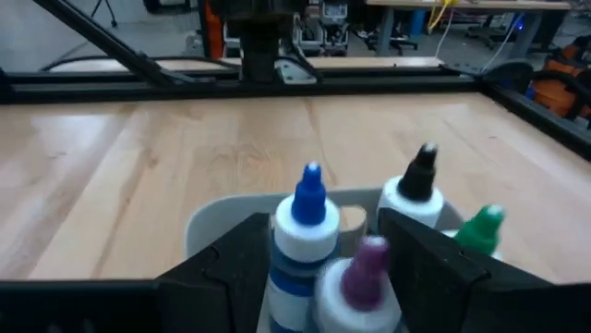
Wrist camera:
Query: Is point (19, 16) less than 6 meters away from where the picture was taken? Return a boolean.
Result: True
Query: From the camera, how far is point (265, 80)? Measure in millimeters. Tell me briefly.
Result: The depth of point (265, 80) is 441 millimeters.
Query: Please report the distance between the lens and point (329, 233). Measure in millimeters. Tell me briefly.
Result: Point (329, 233) lies at roughly 118 millimeters from the camera.
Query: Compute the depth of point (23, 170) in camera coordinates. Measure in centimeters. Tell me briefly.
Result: The distance between the lens and point (23, 170) is 29.4 centimeters.
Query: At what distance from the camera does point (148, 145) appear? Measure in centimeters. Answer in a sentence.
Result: From the viewpoint of this photo, point (148, 145) is 33.5 centimeters away.
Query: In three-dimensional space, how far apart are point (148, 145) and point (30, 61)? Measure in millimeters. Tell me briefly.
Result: The 3D distance between point (148, 145) and point (30, 61) comes to 2886 millimeters.
